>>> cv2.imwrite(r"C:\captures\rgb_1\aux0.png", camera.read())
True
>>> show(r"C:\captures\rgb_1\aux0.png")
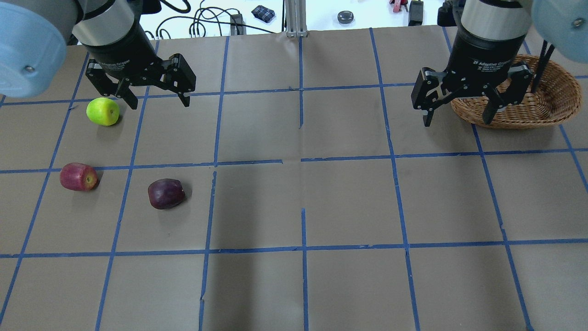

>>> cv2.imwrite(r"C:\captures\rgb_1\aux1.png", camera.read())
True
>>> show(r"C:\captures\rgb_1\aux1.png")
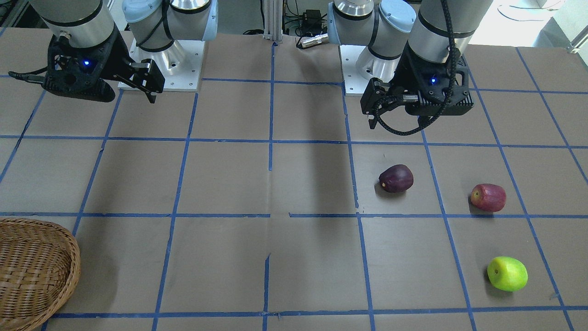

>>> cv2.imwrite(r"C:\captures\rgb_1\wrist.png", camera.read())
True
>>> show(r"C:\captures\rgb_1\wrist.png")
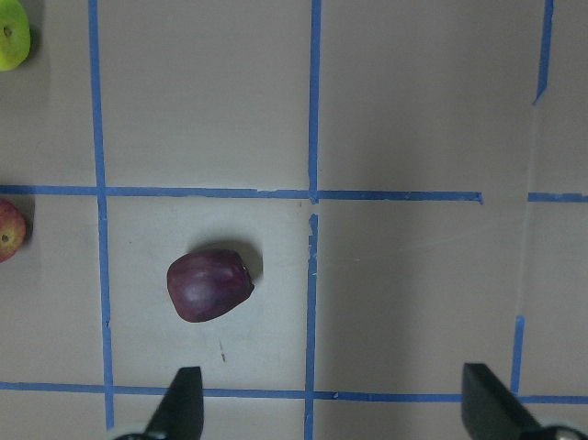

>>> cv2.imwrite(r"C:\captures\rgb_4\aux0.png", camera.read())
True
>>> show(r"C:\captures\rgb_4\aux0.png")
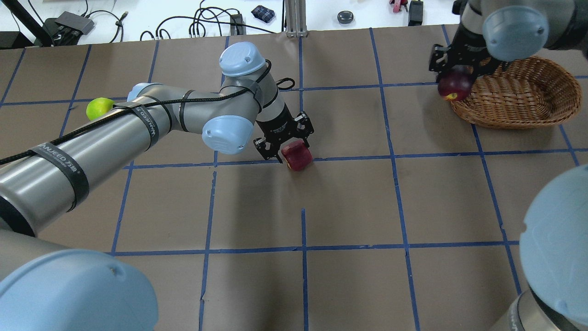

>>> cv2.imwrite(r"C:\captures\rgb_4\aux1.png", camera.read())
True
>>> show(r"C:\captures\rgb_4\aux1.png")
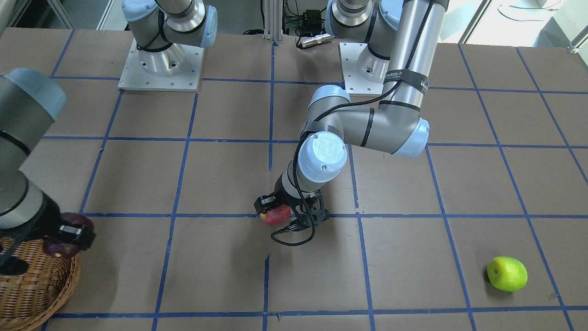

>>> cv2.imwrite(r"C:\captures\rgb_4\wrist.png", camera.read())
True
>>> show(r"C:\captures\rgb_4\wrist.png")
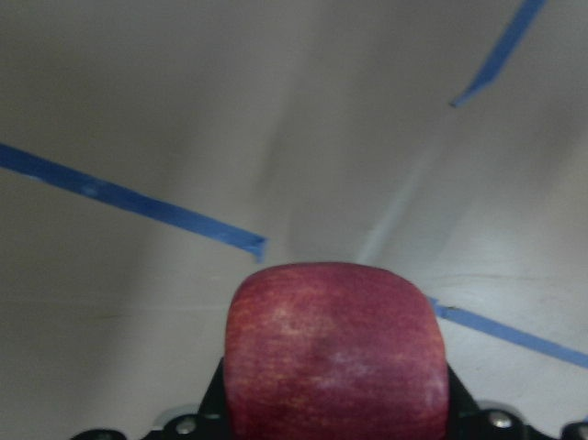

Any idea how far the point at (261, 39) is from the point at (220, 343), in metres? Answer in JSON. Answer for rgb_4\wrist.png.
{"estimate_m": 0.136}
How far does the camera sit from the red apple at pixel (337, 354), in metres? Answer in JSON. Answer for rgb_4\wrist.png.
{"estimate_m": 0.123}
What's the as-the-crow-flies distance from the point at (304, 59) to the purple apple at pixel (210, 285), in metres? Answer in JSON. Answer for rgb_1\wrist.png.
{"estimate_m": 0.258}
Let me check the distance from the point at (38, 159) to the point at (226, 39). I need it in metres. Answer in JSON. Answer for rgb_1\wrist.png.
{"estimate_m": 0.250}
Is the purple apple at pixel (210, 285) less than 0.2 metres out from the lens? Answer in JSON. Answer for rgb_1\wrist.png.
{"estimate": false}
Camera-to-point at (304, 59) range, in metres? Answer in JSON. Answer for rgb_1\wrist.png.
{"estimate_m": 0.454}
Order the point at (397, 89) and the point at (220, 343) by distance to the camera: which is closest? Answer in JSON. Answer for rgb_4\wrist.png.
{"estimate": "point at (397, 89)"}
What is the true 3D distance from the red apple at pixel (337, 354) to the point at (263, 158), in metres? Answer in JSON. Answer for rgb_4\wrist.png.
{"estimate_m": 0.087}
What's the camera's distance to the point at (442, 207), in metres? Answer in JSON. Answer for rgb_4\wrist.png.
{"estimate_m": 0.198}
